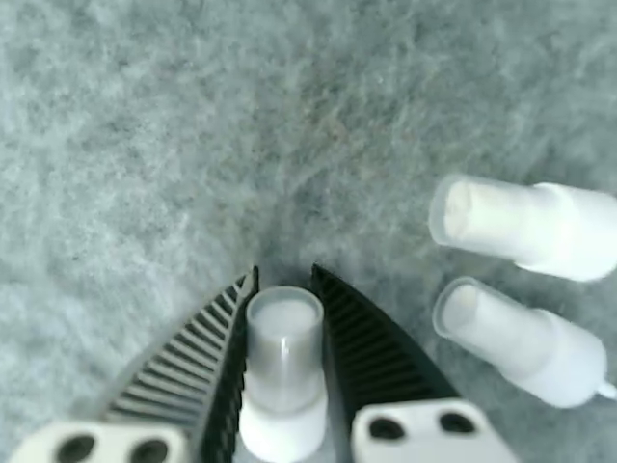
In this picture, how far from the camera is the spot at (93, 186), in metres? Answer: Approximately 0.122 metres.
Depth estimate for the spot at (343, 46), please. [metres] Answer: 0.113 metres or so.
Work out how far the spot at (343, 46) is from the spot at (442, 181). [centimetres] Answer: I'd say 4.3 centimetres.
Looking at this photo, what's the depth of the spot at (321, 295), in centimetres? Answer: Looks like 11.8 centimetres.
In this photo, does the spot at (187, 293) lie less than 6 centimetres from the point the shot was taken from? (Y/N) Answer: N
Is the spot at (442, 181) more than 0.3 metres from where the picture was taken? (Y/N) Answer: N
